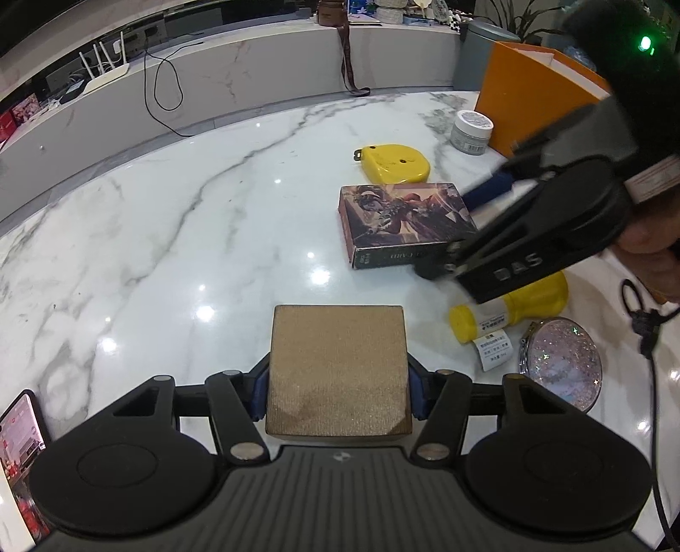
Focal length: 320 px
What's the spatial distance between the marble table seen at 170,237 and the glitter compact seen at 559,365? No need to be exact. Tell me briefly.

Roughly 292 mm.

What's the spatial distance between pixel 578,293 and the brown cardboard box seen at 340,373? No need to be exact. Tell me briefly.

Roughly 211 mm.

What's the spatial distance between the yellow bottle seen at 505,310 and pixel 386,282? No need to be exact. Tell me briefly.

Roughly 78 mm.

What's the spatial distance between pixel 386,263 and pixel 147,486? No need to be exact. Tell me briefly.

Roughly 181 mm.

What's the spatial distance between pixel 115,482 and pixel 318,93? No need to be exact. Tell me briefly.

Roughly 1380 mm.

Need the closer of the marble table seen at 170,237 and the brown cardboard box seen at 340,373 to the camera. Answer in a sentence.

I'd say the brown cardboard box.

distance camera the yellow bottle seen at 505,310
No need to be exact. Tell me briefly.

Approximately 169 mm.

What's the range from the camera to the glitter compact seen at 559,365? No need to be exact. Answer in a sentence.

It's roughly 162 mm from the lens.

